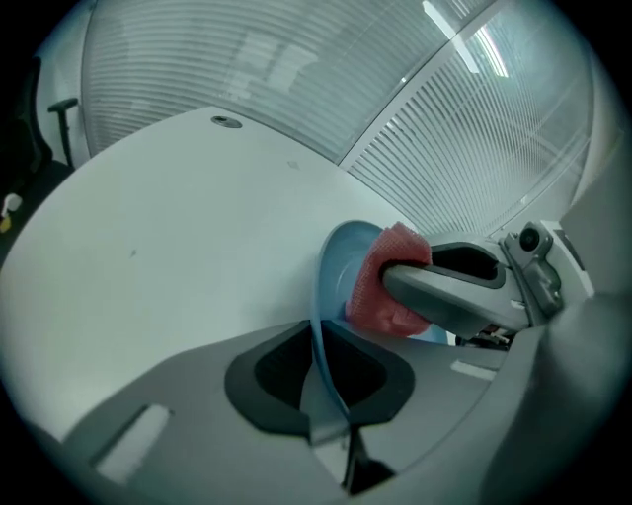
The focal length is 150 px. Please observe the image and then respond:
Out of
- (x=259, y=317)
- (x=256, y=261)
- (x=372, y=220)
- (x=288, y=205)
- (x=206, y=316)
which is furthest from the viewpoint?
(x=372, y=220)

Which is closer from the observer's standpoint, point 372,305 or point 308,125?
point 372,305

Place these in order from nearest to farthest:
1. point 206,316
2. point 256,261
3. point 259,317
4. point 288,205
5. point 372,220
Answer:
1. point 206,316
2. point 259,317
3. point 256,261
4. point 288,205
5. point 372,220

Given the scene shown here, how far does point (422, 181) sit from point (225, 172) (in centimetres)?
59.9

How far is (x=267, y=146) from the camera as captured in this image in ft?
0.777

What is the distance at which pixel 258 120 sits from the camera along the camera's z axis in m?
0.304

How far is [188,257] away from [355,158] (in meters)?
0.458

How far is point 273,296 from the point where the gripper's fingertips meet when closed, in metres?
0.046

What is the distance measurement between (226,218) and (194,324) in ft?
0.301

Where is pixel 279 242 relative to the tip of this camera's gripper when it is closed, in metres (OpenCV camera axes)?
(-0.044, -0.062, 0.035)

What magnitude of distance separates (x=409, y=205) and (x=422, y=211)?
8.4 cm

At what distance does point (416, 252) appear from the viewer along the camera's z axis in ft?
0.268

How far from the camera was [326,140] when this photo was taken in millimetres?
361

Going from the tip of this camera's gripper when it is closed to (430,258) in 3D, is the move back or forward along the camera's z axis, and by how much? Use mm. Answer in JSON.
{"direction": "back", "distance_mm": 28}

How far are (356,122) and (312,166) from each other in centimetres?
20.4

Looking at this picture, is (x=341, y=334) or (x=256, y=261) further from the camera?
(x=256, y=261)

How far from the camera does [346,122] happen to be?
320 mm

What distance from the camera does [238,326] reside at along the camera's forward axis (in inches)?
3.47

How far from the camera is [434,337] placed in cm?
16.5

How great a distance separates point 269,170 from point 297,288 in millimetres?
177

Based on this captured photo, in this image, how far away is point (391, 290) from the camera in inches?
3.49

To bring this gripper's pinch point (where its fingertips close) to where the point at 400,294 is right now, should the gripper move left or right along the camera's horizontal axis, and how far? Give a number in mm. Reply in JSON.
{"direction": "right", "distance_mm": 44}

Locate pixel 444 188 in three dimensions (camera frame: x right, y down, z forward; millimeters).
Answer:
(513, -249, 463)

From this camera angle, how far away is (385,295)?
107mm

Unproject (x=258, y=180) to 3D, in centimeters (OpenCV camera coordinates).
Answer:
(-7.5, -9.2, 17.5)

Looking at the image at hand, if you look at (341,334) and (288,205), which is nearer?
(341,334)

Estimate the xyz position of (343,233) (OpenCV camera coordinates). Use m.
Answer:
(0.028, -0.019, 0.157)
